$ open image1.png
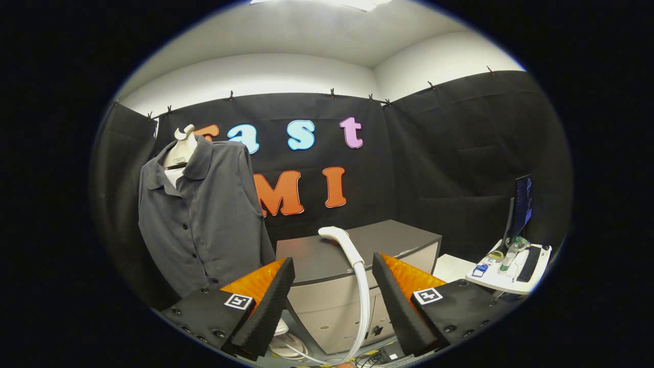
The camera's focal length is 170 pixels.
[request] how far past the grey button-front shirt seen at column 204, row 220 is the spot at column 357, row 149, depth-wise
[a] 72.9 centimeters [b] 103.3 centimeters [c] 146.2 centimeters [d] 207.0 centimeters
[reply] [b] 103.3 centimeters
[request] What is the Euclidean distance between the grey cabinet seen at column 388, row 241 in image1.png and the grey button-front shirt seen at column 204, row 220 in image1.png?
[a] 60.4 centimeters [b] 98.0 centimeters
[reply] [a] 60.4 centimeters
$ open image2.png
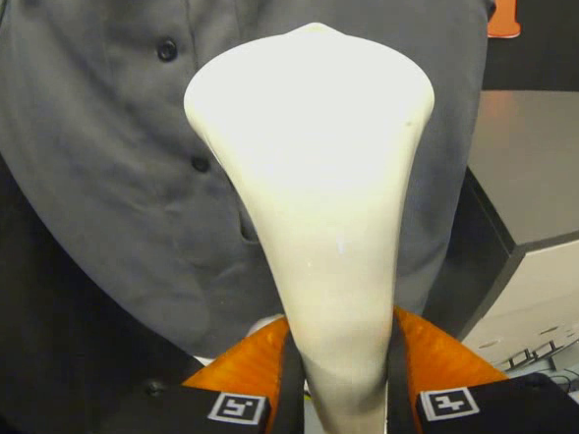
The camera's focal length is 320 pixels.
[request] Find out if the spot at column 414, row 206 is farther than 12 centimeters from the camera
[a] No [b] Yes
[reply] [b] Yes
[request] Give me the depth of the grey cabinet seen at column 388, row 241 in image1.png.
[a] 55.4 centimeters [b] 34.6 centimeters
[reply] [a] 55.4 centimeters
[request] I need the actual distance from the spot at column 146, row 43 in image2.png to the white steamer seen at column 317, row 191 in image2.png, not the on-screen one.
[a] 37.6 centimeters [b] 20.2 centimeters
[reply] [b] 20.2 centimeters
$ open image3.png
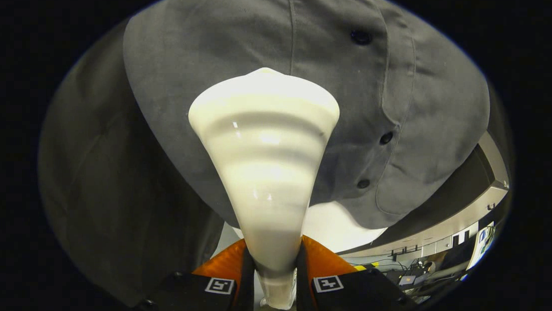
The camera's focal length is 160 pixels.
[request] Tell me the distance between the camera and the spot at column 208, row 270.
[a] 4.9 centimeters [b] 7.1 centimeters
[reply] [b] 7.1 centimeters
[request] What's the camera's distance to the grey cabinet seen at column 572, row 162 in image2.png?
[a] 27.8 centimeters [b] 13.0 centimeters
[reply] [a] 27.8 centimeters
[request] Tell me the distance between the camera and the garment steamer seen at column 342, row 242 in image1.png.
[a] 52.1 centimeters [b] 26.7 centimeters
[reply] [a] 52.1 centimeters
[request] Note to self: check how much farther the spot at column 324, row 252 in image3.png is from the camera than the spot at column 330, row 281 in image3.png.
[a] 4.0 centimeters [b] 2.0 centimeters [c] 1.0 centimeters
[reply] [a] 4.0 centimeters
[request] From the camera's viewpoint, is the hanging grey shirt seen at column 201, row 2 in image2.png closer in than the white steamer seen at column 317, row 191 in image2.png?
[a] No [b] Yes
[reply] [a] No
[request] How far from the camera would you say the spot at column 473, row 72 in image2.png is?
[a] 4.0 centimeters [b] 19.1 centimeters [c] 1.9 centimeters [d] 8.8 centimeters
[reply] [b] 19.1 centimeters
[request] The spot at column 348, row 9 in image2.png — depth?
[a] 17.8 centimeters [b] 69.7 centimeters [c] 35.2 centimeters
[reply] [a] 17.8 centimeters
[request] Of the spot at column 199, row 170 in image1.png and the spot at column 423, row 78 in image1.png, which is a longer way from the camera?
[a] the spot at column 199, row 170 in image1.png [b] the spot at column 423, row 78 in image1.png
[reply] [b] the spot at column 423, row 78 in image1.png
